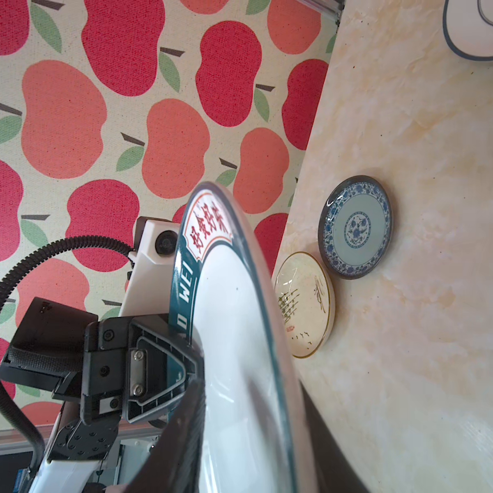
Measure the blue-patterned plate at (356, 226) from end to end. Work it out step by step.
Real size ≈ 14.8 cm
Opposite edges: (334, 273), (376, 181)
Apparent size = √((376 − 334)² + (273 − 181)²) = 101 px
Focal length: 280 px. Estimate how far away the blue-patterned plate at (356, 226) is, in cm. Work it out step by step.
Depth = focal length × real size / apparent size = 280 × 14.8 / 101 = 41.0 cm
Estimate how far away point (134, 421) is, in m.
0.183
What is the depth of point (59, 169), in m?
0.520
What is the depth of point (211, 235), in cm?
12.6
